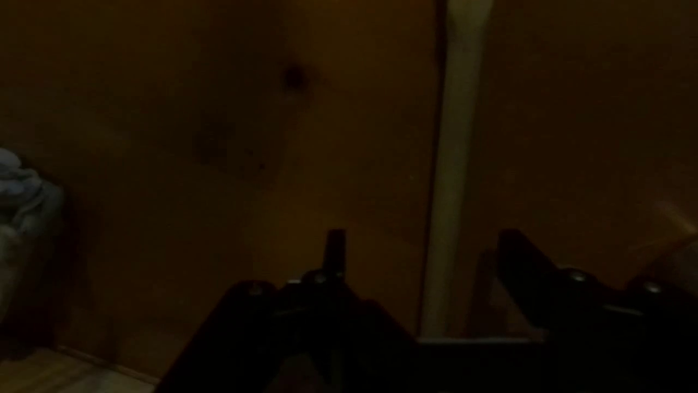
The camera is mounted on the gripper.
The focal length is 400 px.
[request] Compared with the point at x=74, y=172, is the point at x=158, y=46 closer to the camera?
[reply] yes
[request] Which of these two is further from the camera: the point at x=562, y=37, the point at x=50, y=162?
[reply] the point at x=50, y=162
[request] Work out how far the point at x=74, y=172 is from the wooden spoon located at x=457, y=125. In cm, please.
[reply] roughly 17cm
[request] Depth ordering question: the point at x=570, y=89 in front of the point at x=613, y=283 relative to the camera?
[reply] yes
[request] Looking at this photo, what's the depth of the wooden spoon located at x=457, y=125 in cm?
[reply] roughly 16cm
